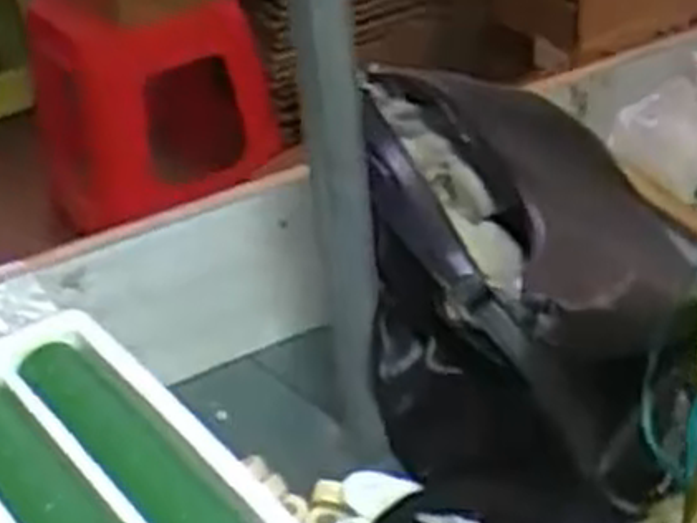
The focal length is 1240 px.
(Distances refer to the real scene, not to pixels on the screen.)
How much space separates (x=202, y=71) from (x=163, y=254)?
124.3cm

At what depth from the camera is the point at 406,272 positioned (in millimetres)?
672

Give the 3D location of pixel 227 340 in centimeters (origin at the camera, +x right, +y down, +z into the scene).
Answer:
(-8.3, 5.4, 85.5)

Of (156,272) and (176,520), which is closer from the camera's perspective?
(176,520)

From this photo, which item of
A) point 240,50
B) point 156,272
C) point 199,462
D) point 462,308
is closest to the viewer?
point 462,308

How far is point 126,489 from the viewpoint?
0.655 metres

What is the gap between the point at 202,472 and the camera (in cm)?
65.1

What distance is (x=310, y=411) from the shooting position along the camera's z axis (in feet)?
2.734

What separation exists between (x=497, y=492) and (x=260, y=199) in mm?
267

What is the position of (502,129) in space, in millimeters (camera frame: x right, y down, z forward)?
(95, -82, 762)

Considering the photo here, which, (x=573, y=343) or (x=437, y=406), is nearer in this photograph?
(x=573, y=343)

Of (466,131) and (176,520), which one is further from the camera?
(466,131)

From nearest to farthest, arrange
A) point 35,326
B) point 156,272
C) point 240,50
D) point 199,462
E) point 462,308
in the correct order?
point 462,308 → point 199,462 → point 35,326 → point 156,272 → point 240,50

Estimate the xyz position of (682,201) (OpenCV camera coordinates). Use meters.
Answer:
(0.208, -0.038, 0.759)

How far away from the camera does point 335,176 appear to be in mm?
712

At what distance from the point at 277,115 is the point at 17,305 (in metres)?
1.422

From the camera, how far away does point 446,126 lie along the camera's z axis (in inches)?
30.16

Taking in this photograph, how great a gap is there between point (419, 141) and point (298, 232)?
0.414 ft

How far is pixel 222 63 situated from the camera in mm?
1986

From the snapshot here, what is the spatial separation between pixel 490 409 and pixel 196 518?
6.85 inches

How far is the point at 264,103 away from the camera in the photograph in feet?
6.907

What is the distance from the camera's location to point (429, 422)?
712mm

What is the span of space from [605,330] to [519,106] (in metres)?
0.203
